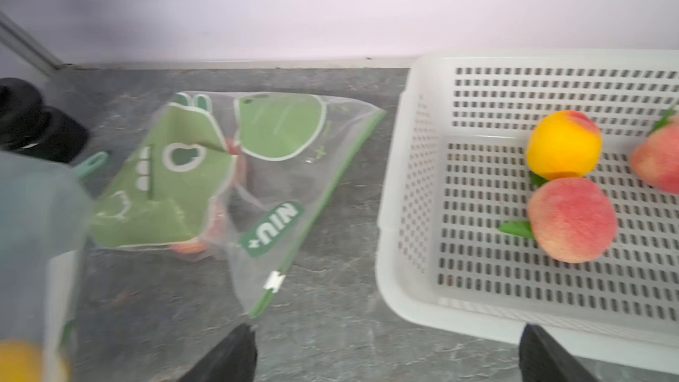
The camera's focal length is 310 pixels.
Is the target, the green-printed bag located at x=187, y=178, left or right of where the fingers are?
Left.
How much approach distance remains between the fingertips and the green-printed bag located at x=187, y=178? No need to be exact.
23 cm.
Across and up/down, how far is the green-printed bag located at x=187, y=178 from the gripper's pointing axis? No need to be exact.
Left by 22 cm; down by 7 cm.
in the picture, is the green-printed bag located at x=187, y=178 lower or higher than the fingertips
Higher.
